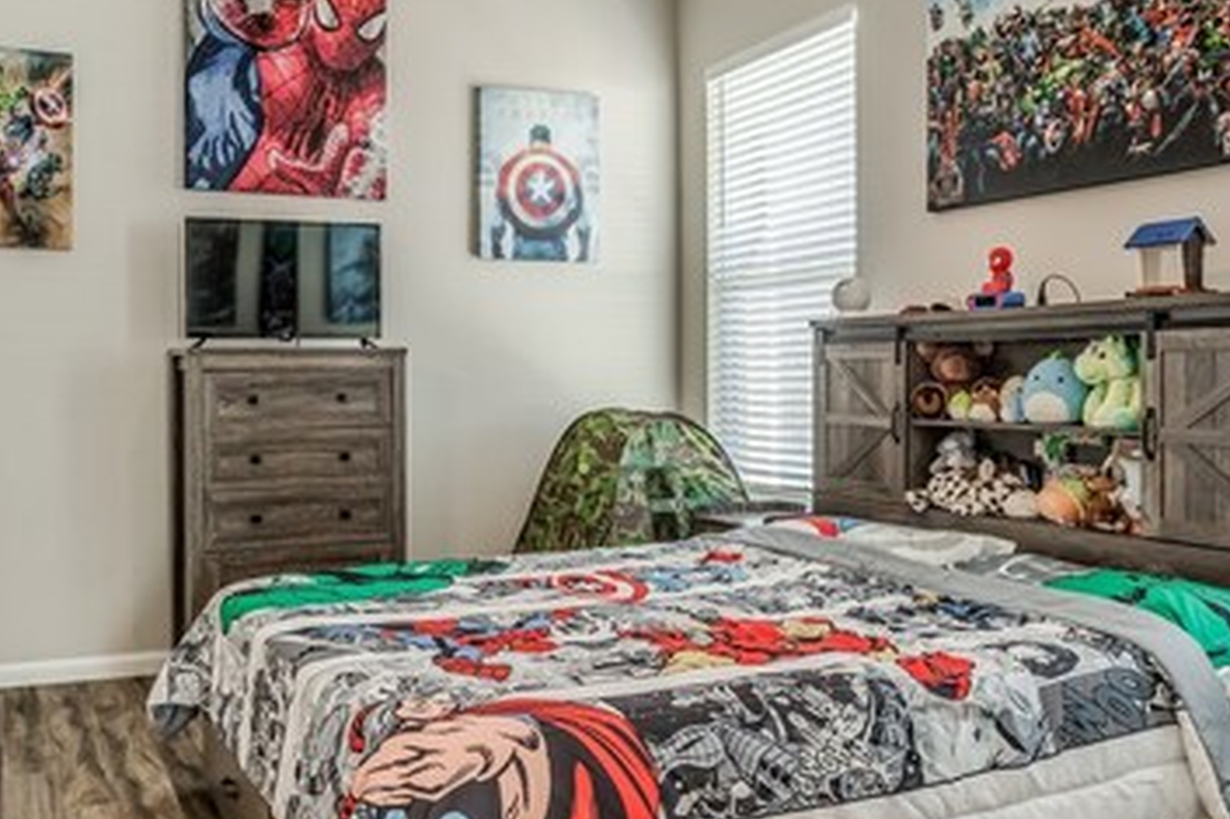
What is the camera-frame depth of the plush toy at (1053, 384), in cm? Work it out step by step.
Edge pixels: (1054, 353), (1054, 423)
Real size parallel to the image plane ~ 20.2 cm
Size in pixels = 423 - 353 = 70 px
Focal length ~ 1200 px
Depth = focal length * real size / size in pixels = 1200 * 20.2 / 70 = 346.3 cm
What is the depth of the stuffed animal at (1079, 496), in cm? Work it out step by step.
Edge pixels: (1035, 500), (1118, 500)
Real size parallel to the image plane ~ 23.5 cm
Size in pixels = 1118 - 1035 = 83 px
Depth = focal length * real size / size in pixels = 1200 * 23.5 / 83 = 339.8 cm
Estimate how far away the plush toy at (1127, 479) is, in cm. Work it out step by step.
Edge pixels: (1123, 436), (1129, 533)
Real size parallel to the image plane ~ 26.4 cm
Size in pixels = sqrt((1129 - 1123)**2 + (533 - 436)**2) = 97 px
Depth = focal length * real size / size in pixels = 1200 * 26.4 / 97 = 326.6 cm
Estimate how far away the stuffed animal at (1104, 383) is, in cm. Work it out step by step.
Edge pixels: (1108, 334), (1108, 431)
Real size parallel to the image plane ~ 26.4 cm
Size in pixels = 431 - 334 = 97 px
Depth = focal length * real size / size in pixels = 1200 * 26.4 / 97 = 326.6 cm
